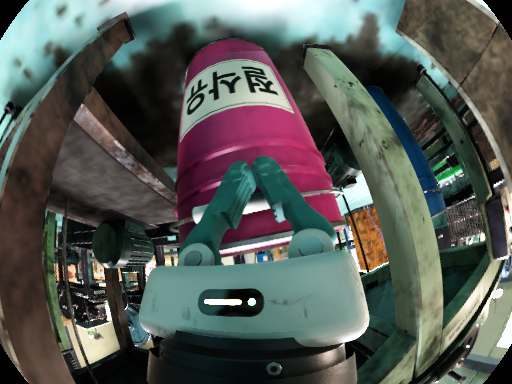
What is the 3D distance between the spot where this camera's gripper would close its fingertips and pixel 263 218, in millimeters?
37

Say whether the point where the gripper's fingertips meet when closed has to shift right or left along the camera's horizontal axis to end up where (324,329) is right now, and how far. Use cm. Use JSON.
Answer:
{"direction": "right", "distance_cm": 1.7}

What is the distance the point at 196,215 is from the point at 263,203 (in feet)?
0.15

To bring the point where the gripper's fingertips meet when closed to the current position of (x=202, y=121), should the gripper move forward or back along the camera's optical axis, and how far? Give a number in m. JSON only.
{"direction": "forward", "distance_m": 0.061}

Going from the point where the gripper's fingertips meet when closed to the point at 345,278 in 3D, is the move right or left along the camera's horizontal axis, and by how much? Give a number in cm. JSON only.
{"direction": "right", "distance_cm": 2.4}

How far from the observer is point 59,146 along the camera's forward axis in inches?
3.51

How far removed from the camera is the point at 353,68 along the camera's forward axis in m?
0.35

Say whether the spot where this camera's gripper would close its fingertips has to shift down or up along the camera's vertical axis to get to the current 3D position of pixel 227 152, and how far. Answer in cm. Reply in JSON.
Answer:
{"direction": "up", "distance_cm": 2.1}

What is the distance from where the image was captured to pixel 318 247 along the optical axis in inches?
2.43

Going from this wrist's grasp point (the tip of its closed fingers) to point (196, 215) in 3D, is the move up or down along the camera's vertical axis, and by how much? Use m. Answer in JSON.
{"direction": "down", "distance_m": 0.031}

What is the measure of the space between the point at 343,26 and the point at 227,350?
0.49m

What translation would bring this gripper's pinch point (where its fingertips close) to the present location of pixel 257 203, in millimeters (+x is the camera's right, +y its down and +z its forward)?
(2, 22, -6)

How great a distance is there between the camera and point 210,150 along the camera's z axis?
16.4 centimetres

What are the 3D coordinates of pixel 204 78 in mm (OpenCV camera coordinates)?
(-73, -162, 213)

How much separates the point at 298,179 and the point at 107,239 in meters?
0.57

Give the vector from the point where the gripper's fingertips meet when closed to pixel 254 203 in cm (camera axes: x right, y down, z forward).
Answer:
(0.0, 2.2, -0.6)

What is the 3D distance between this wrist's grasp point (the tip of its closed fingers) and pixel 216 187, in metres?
0.04

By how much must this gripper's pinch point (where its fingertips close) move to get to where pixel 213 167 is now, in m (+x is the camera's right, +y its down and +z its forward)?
(-0.037, -0.008, 0.034)

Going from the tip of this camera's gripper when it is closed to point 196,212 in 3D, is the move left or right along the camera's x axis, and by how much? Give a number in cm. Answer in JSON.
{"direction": "left", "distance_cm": 4.0}

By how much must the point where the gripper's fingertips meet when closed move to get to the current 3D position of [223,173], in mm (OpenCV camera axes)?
(-27, -1, 29)
